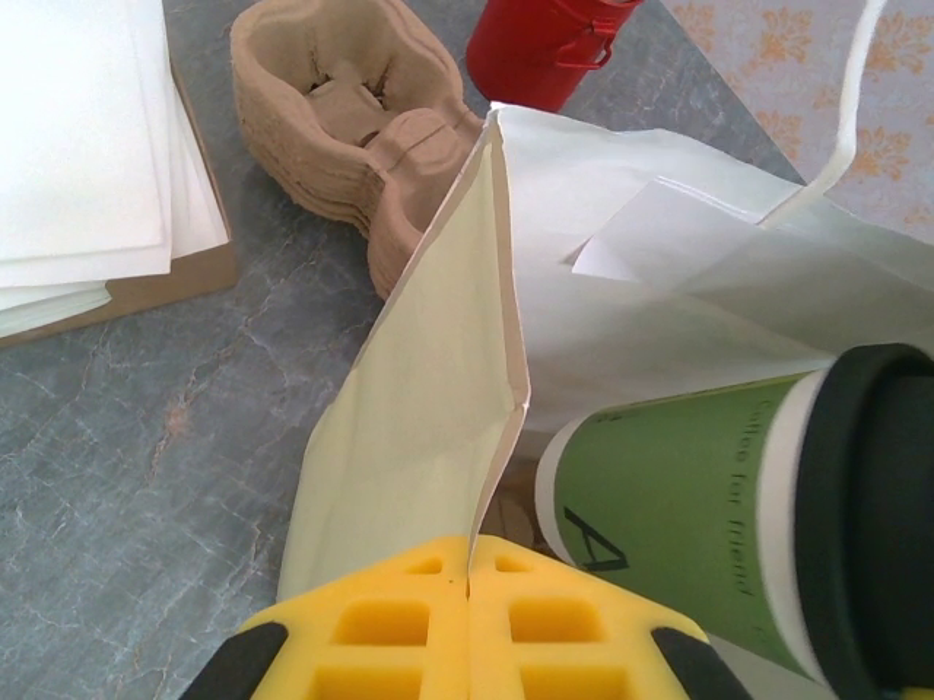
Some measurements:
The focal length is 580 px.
Suppose the arm on whichever side of the frame is closer handles the black lid. Is that the left-side arm?
Answer: No.
Does the black lid fall inside the left half of the frame?
Answer: No.
